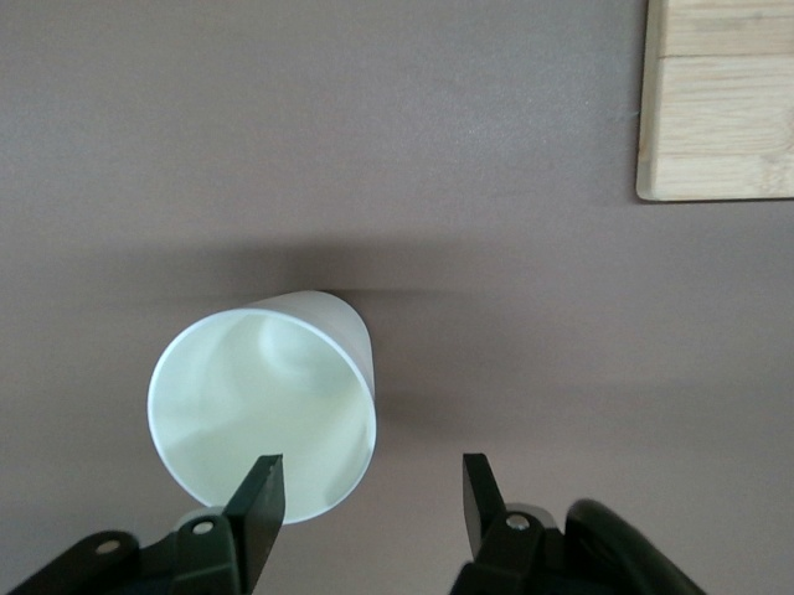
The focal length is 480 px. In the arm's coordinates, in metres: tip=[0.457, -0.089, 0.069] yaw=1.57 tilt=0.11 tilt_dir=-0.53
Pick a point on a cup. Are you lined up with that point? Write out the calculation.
Cup: pixel (268, 377)
Spot straight below the gripper: (368, 474)
Gap right in the picture ≈ -0.054 m
Gap up in the picture ≈ 0.009 m
Picture right, in the arm's axes = (cos(yaw), sin(yaw)) = (cos(1.57), sin(1.57)) = (0.001, 1.000)
Picture up, in the arm's axes = (-sin(yaw), cos(yaw)) = (-1.000, 0.001)
Move = gap right × picture right + gap up × picture up = -0.054 × (0.001, 1.000) + 0.009 × (-1.000, 0.001) = (-0.009, -0.054) m
Target = tip + move = (0.457, -0.089) + (-0.009, -0.054) = (0.448, -0.143) m
Distance to move = √((-0.009)² + (-0.054)²) = 0.055 m
Lined up (within 0.02 m)? 0.055 ≥ 0.02, so no
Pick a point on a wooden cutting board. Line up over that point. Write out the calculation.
Wooden cutting board: pixel (717, 79)
Spot straight below the gripper: (368, 474)
Gap right in the picture ≈ 0.135 m
Gap up in the picture ≈ 0.137 m
Picture right, in the arm's axes = (cos(yaw), sin(yaw)) = (cos(1.57), sin(1.57)) = (0.001, 1.000)
Picture up, in the arm's axes = (-sin(yaw), cos(yaw)) = (-1.000, 0.001)
Move = gap right × picture right + gap up × picture up = 0.135 × (0.001, 1.000) + 0.137 × (-1.000, 0.001) = (-0.137, 0.135) m
Target = tip + move = (0.457, -0.089) + (-0.137, 0.135) = (0.320, 0.046) m
Distance to move = √((-0.137)² + 0.135²) = 0.192 m
Lined up already (within 0.02 m)? 0.192 ≥ 0.02, so no
